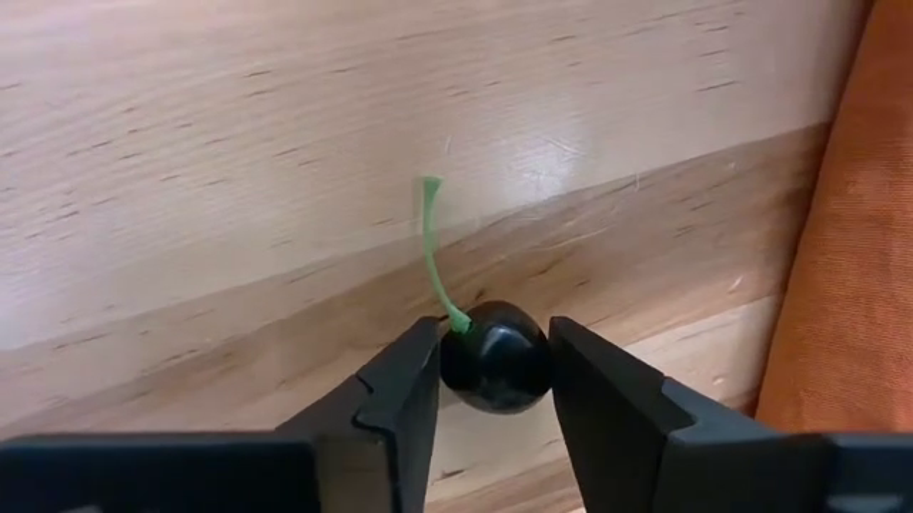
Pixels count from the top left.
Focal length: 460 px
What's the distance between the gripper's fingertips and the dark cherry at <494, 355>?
The gap is 1.1cm.
